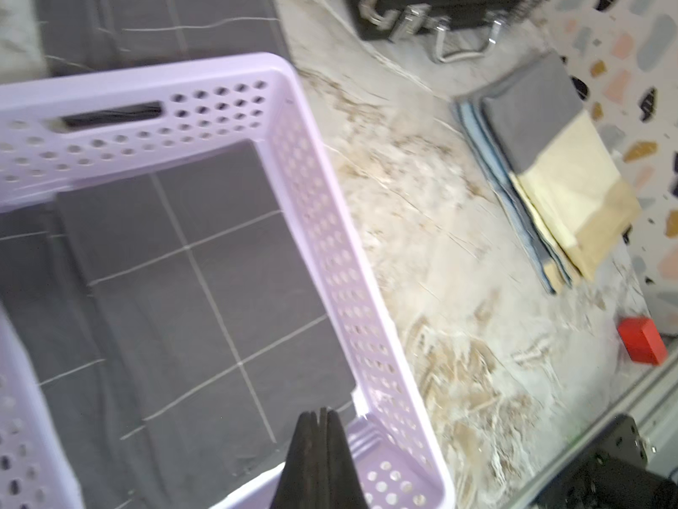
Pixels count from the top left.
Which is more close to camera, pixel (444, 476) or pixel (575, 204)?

It looks like pixel (444, 476) is nearer.

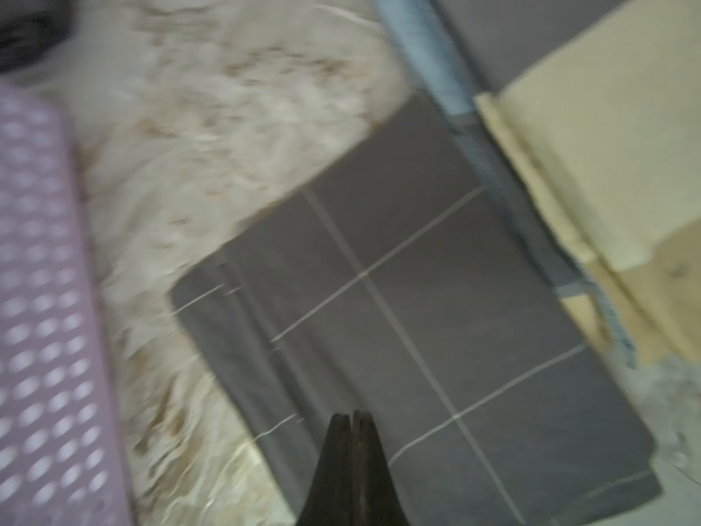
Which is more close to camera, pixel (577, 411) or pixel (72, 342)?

It looks like pixel (577, 411) is nearer.

